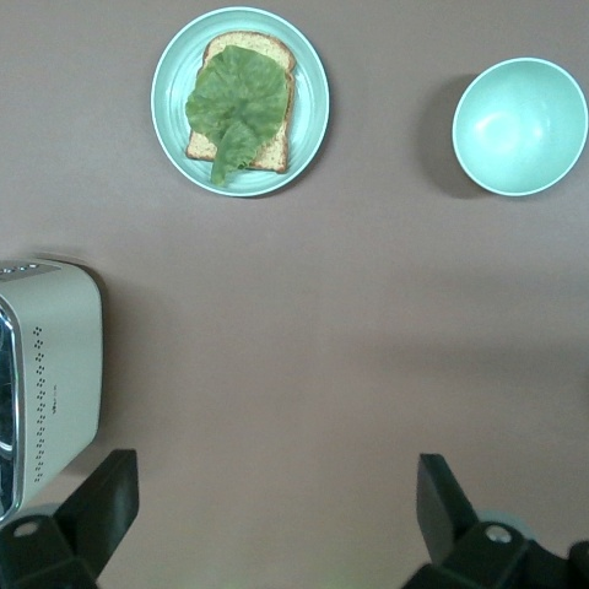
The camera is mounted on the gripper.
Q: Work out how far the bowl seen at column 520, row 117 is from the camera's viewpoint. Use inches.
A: approximately 20.3 inches
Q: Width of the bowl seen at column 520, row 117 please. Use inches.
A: approximately 5.3 inches
